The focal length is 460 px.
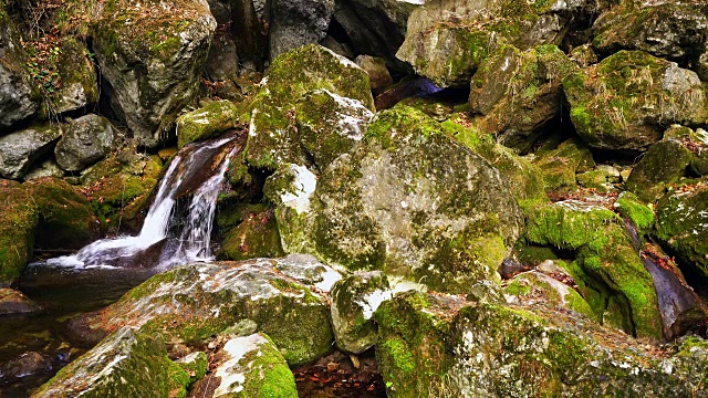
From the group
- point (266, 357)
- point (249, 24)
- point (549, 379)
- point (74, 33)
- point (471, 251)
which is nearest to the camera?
point (549, 379)

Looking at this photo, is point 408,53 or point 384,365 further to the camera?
point 408,53

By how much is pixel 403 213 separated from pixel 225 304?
3255 millimetres

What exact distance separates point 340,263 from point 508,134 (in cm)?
789

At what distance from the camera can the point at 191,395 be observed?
472cm

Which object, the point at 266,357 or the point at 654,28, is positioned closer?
the point at 266,357

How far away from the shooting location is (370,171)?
26.5 ft

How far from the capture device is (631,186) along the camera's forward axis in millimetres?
10242

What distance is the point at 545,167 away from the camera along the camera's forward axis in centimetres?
1180

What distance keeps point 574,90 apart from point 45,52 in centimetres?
1537

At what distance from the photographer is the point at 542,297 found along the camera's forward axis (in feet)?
22.9

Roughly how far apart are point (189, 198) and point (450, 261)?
6836mm

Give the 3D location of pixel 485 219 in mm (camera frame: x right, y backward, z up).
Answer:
(2187, -7746, -341)

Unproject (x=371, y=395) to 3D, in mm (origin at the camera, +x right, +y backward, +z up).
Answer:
(203, -5508, -2329)

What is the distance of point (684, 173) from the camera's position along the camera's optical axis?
980 centimetres

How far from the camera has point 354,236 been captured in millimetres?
7871

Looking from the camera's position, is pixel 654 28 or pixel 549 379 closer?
pixel 549 379

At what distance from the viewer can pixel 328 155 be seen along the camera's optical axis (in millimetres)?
9961

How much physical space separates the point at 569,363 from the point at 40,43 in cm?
1664

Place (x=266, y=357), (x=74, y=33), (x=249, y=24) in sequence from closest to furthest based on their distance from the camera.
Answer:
(x=266, y=357)
(x=74, y=33)
(x=249, y=24)

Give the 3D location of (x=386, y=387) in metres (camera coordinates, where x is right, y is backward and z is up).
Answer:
(0.36, -5.14, -2.09)

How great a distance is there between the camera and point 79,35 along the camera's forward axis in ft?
47.7

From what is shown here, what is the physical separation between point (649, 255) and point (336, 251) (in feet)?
18.2
